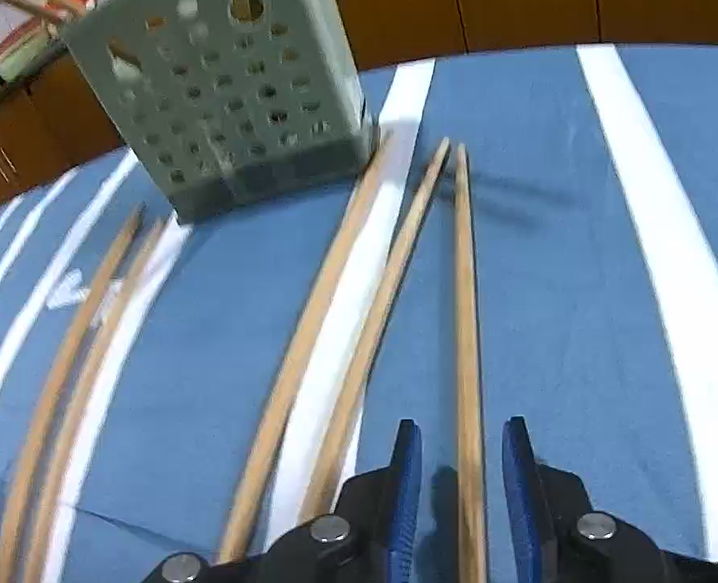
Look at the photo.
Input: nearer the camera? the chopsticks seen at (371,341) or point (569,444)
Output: Point (569,444)
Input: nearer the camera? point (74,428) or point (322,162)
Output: Point (74,428)
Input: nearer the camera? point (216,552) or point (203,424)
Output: Point (216,552)
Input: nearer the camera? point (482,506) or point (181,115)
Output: Point (482,506)
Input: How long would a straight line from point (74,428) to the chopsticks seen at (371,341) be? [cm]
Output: About 15.6 cm
